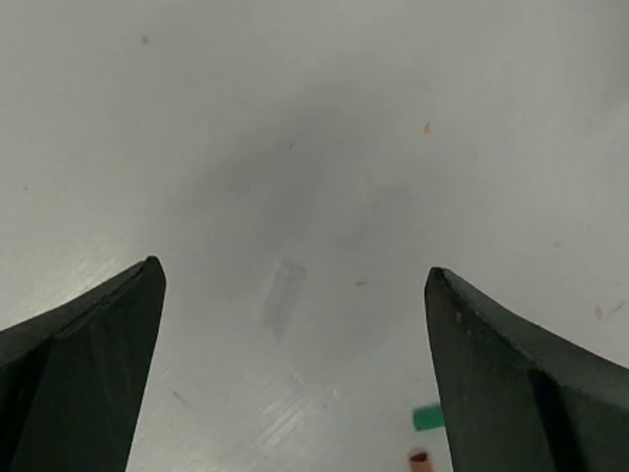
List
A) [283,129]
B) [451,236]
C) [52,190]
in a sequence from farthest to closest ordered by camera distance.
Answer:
[451,236], [283,129], [52,190]

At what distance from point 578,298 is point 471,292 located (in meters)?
0.316

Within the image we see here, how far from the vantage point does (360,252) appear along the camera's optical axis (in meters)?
0.360

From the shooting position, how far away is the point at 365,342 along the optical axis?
0.359m

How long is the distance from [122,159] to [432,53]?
21.4 centimetres

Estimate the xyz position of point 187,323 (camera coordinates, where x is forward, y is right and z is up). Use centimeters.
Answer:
(33.4, -7.5, -5.2)

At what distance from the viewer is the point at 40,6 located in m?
0.319

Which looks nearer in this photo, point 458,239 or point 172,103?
point 172,103

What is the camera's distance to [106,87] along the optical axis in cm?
32.6

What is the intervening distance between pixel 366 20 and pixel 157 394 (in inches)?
10.58

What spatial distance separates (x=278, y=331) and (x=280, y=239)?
56 millimetres

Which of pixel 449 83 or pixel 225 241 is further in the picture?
pixel 449 83

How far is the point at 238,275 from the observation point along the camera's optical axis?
0.342 m

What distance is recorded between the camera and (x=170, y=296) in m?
0.332

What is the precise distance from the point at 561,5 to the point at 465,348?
37.8cm

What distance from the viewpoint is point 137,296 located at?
5.15 inches

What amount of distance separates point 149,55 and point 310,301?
17.9cm

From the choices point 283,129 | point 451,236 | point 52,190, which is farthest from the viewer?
point 451,236

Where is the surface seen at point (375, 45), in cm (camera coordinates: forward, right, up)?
(36.6, 4.0, 12.7)

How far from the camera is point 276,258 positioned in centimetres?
34.7

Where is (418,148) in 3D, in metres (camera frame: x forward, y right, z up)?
(0.371, 0.069, 0.059)

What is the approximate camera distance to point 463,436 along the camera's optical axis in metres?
0.114
